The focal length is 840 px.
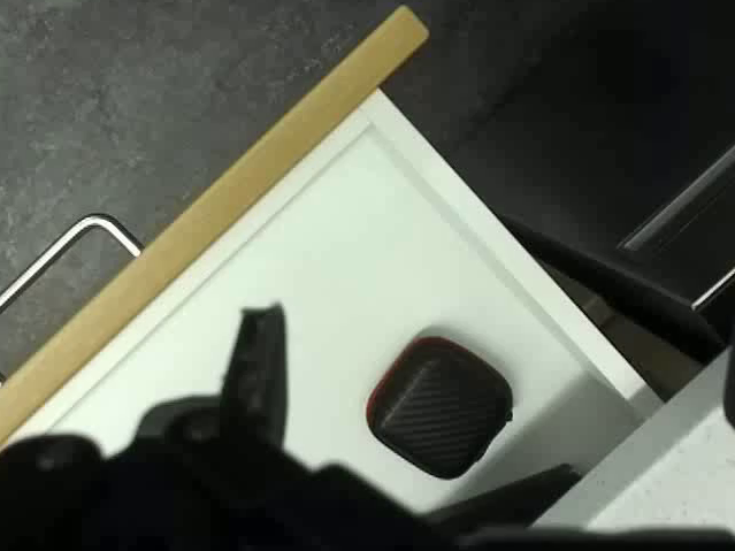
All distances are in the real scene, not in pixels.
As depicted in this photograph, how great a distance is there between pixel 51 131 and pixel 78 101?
0.057 meters

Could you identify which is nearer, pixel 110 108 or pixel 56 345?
pixel 56 345

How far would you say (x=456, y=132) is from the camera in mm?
1223

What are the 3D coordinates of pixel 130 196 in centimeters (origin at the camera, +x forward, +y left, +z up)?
(117.9, 33.5, 11.2)

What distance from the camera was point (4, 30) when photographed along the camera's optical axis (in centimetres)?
111.8

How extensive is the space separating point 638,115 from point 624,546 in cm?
73.1

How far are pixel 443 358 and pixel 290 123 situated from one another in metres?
0.163

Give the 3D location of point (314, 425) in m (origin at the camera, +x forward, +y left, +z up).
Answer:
(0.471, 0.029, -0.082)

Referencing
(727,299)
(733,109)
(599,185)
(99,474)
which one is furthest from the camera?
(599,185)

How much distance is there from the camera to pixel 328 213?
437 millimetres

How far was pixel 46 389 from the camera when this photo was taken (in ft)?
1.220

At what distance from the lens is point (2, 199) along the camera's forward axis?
1.158 meters

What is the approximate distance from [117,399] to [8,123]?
836 millimetres

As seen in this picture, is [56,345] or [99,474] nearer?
[99,474]

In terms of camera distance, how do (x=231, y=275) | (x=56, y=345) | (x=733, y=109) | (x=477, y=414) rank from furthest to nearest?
(x=733, y=109), (x=477, y=414), (x=231, y=275), (x=56, y=345)

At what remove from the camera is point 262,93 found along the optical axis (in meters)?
1.177

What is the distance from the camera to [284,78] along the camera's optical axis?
117.7 centimetres

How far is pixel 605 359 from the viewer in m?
0.462

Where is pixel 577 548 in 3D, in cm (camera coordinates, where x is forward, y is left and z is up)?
(9.8, -2.4, -3.1)

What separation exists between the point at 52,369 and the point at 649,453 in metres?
0.284

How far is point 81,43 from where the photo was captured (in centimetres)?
113.4

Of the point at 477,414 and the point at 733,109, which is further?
the point at 733,109
